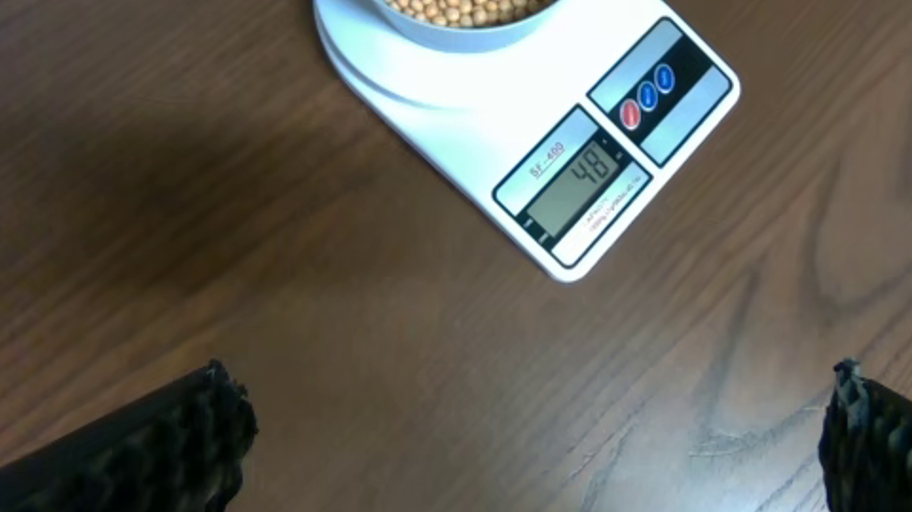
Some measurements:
Could you work out how far sideways the hand needs to shift to line up with the white digital scale at (560, 120)? Reply in plain English.
=> The sideways correction needed to align the end effector with the white digital scale at (560, 120) is 1.1 cm to the right.
how far in front of the tool tip is the white digital scale at (560, 120), along the approach
Reply in plain English.
=> The remaining forward travel before the fingers are even with the white digital scale at (560, 120) is 23.1 cm.
